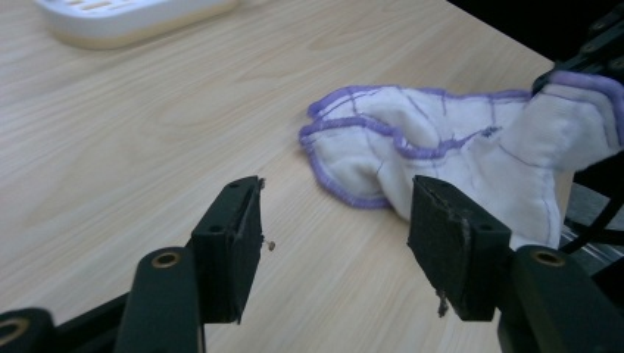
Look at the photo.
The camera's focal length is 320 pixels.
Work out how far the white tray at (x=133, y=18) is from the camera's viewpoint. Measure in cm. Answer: About 23.3 centimeters
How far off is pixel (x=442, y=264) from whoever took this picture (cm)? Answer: About 8.2 centimeters
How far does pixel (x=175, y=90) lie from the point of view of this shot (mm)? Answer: About 227 millimeters
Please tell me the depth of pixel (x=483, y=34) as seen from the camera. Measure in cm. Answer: About 41.3 centimeters
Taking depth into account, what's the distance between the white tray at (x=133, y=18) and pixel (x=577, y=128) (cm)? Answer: About 29.9 centimeters
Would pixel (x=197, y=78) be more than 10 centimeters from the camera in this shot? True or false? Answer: True
